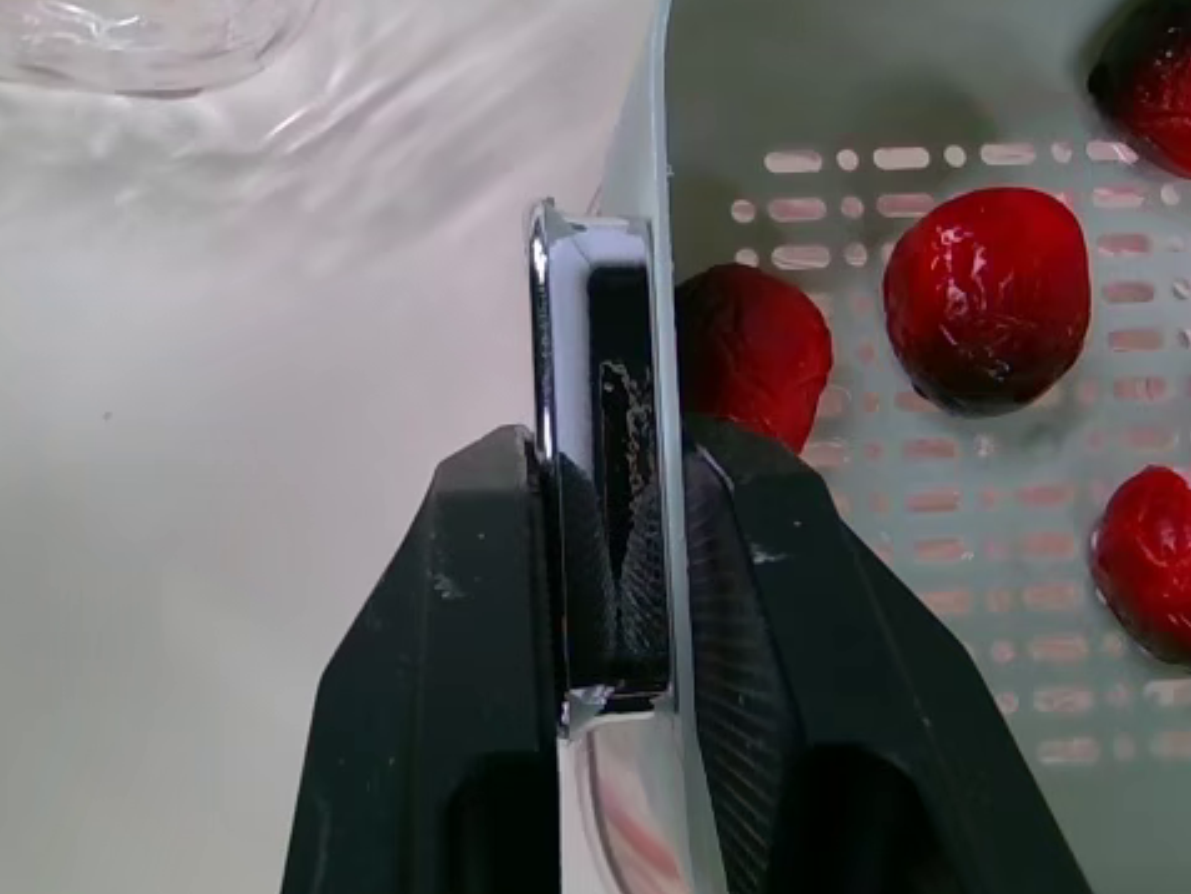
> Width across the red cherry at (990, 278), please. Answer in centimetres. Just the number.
2.9
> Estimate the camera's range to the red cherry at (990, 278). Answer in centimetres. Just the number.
13.6
